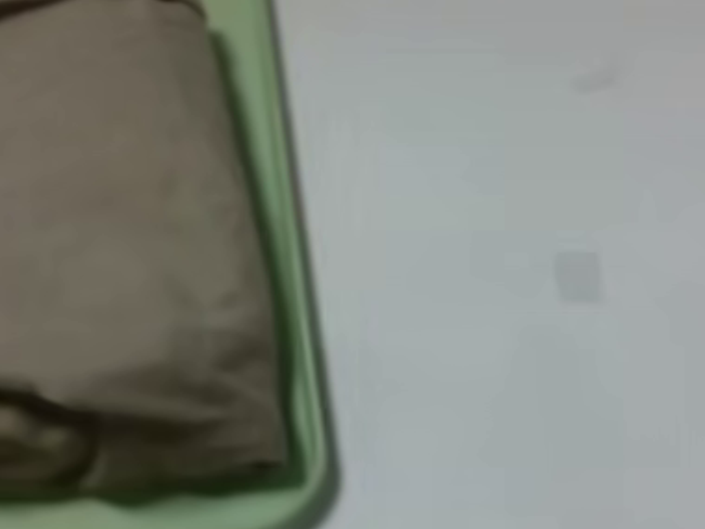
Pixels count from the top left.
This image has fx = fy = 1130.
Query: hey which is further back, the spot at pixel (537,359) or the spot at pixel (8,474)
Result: the spot at pixel (537,359)
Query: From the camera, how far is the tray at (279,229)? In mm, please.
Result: 519 millimeters
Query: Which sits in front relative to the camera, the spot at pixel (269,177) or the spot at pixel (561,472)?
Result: the spot at pixel (561,472)
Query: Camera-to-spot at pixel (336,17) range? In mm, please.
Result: 623 millimeters
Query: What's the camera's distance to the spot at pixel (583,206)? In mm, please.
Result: 539 millimeters
